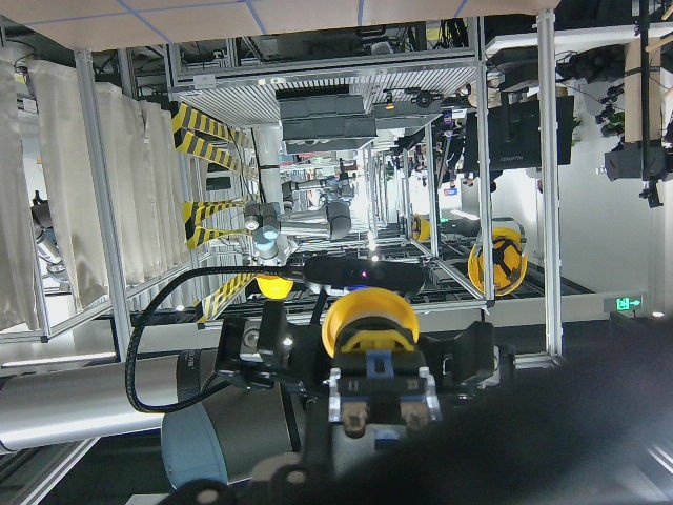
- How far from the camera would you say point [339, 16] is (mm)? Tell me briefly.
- From the lens, point [339, 16] is about 1171 mm away.
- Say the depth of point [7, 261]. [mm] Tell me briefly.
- Point [7, 261] sits 2127 mm from the camera.
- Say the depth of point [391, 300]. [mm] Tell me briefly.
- The distance between the lens and point [391, 300] is 204 mm.
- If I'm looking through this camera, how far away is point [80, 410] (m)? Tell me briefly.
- Point [80, 410] appears at a camera distance of 0.481 m.
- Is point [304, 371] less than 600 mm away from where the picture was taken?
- Yes
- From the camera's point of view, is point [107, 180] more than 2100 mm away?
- No
